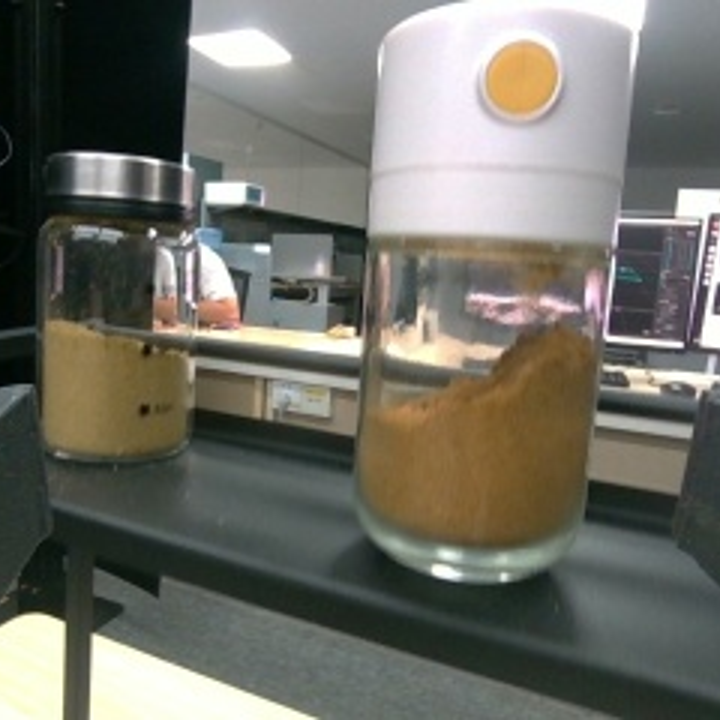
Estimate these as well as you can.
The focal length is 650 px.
From this photo, how wide is the jar @ x=115, y=232?
A) 115 millimetres
B) 53 millimetres
C) 24 millimetres

B

wondering how long the jar @ x=115, y=232 is
A) 31 millimetres
B) 178 millimetres
C) 56 millimetres
D) 100 millimetres

D

Distance from the jar @ x=115, y=232 to the metal lid @ x=103, y=175?
A) 19 millimetres
B) 31 millimetres

A

